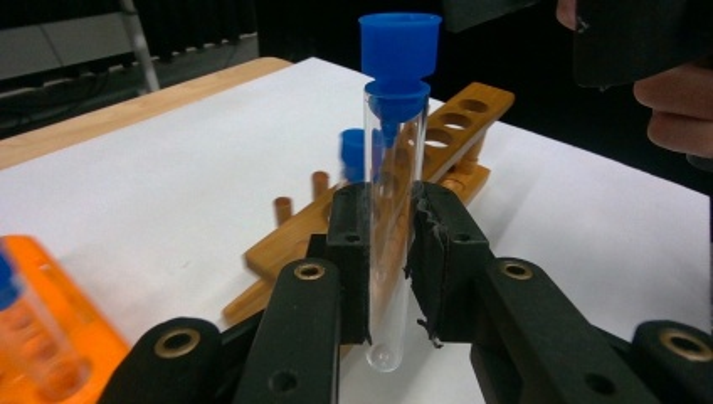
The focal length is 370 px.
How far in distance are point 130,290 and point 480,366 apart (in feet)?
0.748

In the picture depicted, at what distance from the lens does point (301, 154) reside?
356 millimetres

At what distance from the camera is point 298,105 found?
1.429 feet

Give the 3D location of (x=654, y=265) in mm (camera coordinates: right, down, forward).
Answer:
(225, 47, 274)

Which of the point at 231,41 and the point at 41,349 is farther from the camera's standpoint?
the point at 231,41

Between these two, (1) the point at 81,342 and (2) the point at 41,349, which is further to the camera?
(1) the point at 81,342

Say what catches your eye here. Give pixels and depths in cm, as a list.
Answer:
- blue cap (397, 103): 6.5 cm

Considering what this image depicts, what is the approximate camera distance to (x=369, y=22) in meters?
0.061

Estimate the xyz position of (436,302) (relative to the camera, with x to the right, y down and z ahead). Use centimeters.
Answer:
(1.7, 2.2, 7.9)

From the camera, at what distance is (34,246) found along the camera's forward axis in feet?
0.625

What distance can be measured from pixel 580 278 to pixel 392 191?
9.64 inches

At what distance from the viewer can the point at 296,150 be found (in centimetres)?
36.0

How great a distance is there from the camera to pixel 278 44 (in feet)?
4.627

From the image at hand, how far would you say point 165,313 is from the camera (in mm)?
217

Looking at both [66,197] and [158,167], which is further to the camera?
[158,167]

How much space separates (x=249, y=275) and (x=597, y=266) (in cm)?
25.1

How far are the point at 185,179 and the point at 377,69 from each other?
11.59 inches

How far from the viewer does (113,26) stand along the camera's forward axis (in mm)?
1462
